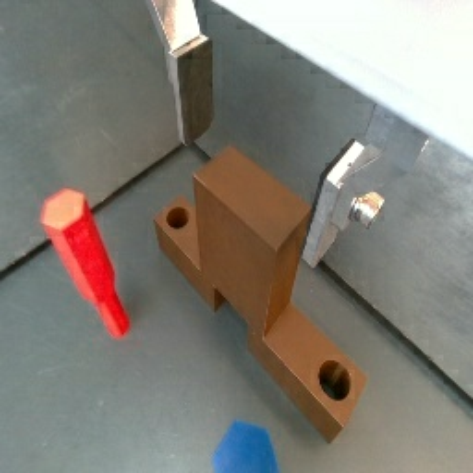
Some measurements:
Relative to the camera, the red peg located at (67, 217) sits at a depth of 15 centimetres.
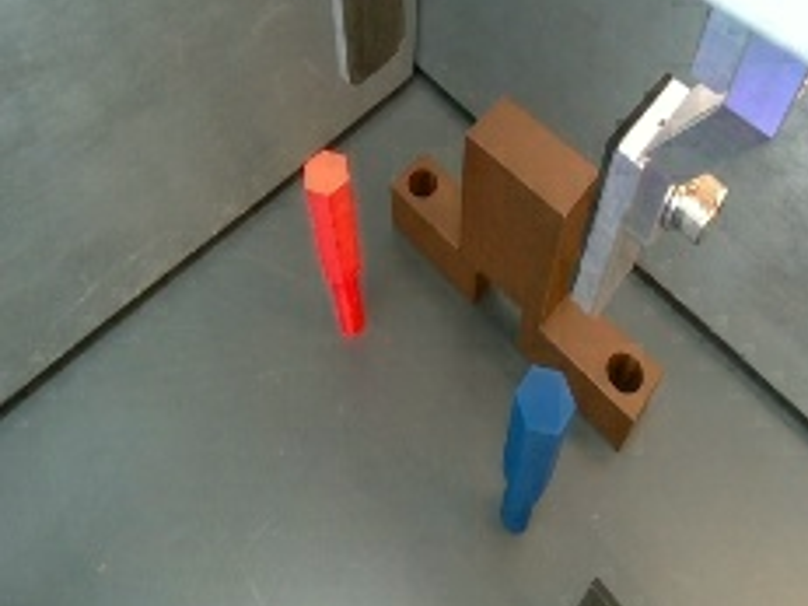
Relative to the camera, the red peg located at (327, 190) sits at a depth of 25 centimetres.
